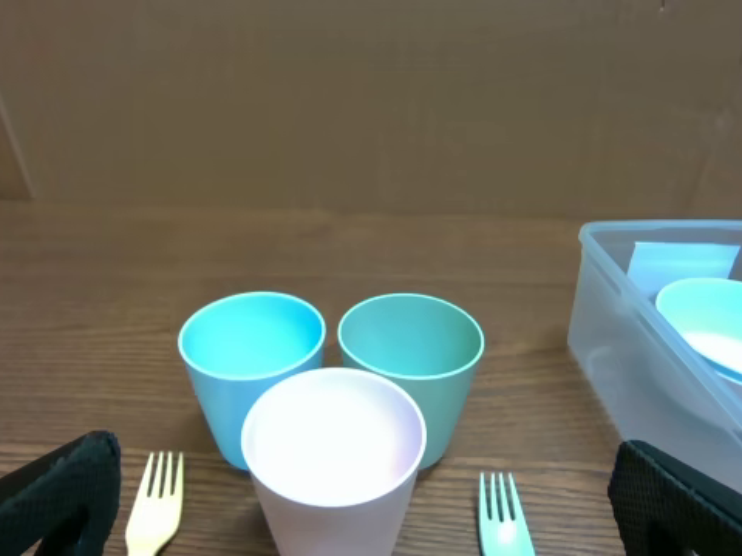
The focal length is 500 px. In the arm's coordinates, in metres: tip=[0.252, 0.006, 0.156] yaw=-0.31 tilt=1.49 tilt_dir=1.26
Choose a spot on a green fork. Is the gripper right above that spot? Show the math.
Green fork: pixel (503, 532)
Where the gripper would land: below the picture
Gap right in the picture ≈ 0.075 m
Gap up in the picture ≈ 0.090 m
Picture right, in the arm's axes = (cos(yaw), sin(yaw)) = (cos(-0.31), sin(-0.31)) = (0.952, -0.305)
Picture up, in the arm's axes = (-sin(yaw), cos(yaw)) = (0.305, 0.952)
Move = gap right × picture right + gap up × picture up = 0.075 × (0.952, -0.305) + 0.090 × (0.305, 0.952) = (0.099, 0.063) m
New position = tip + move = (0.252, 0.006) + (0.099, 0.063) = (0.351, 0.069) m
Length of the move = √(0.099² + 0.063²) = 0.117 m
Lined up (within 0.02 m)? 0.117 ≥ 0.02, so no
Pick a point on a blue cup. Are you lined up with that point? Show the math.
Blue cup: pixel (252, 337)
Where the gripper would land: below the picture
Gap right in the picture ≈ -0.066 m
Gap up in the picture ≈ 0.176 m
Picture right, in the arm's axes = (cos(yaw), sin(yaw)) = (cos(-0.31), sin(-0.31)) = (0.952, -0.305)
Picture up, in the arm's axes = (-sin(yaw), cos(yaw)) = (0.305, 0.952)
Move = gap right × picture right + gap up × picture up = -0.066 × (0.952, -0.305) + 0.176 × (0.305, 0.952) = (-0.009, 0.188) m
New position = tip + move = (0.252, 0.006) + (-0.009, 0.188) = (0.243, 0.194) m
Length of the move = √((-0.009)² + 0.188²) = 0.188 m
Lined up (within 0.02 m)? 0.188 ≥ 0.02, so no
